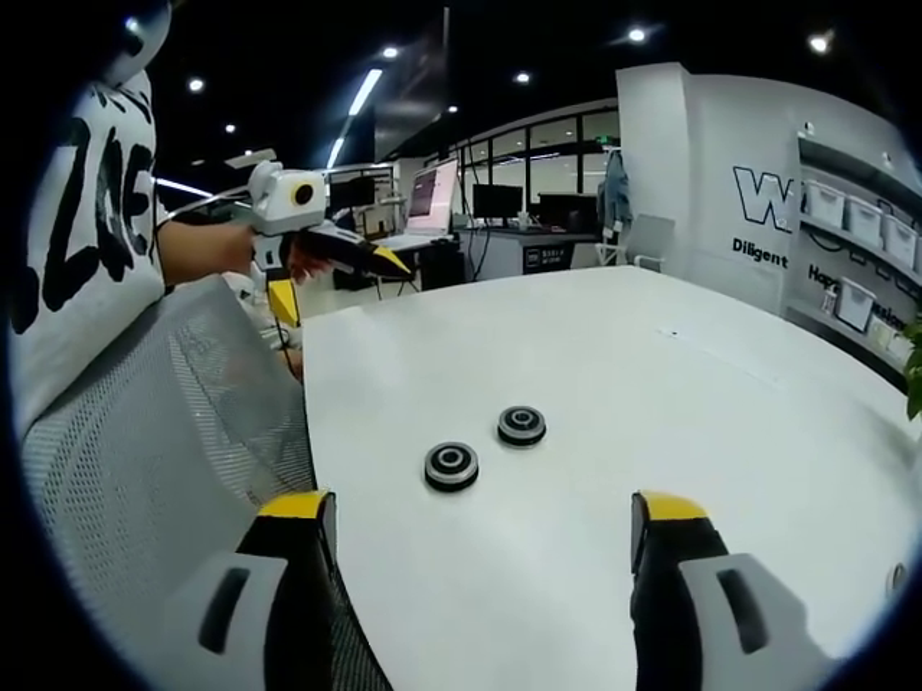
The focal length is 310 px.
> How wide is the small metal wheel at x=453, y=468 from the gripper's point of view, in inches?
roughly 1.6 in
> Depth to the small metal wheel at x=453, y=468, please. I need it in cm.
roughly 21.8 cm
